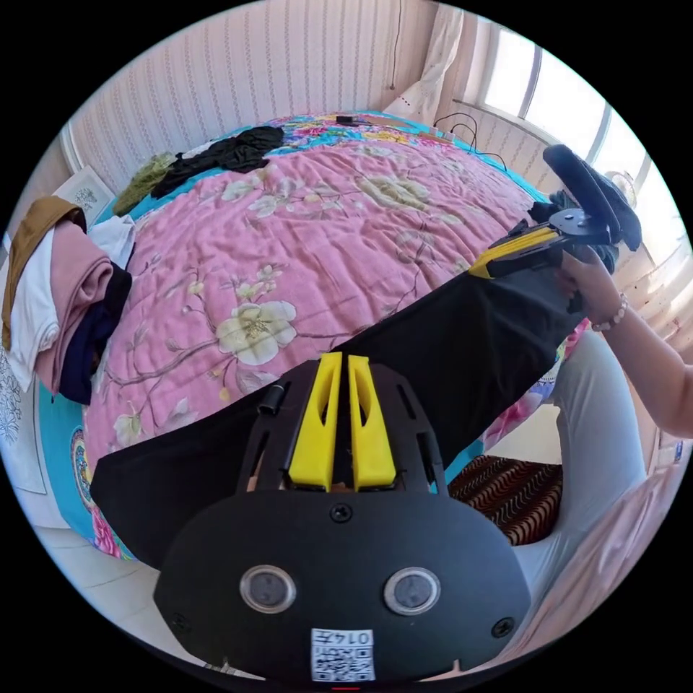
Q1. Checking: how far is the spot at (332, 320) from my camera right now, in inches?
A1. approximately 8in

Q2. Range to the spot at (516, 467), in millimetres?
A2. approximately 337mm

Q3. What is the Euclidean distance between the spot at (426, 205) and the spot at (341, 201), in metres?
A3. approximately 0.16m

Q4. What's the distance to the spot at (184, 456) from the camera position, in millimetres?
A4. approximately 147mm

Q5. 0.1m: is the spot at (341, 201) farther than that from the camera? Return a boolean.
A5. true

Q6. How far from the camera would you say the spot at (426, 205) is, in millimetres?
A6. approximately 313mm

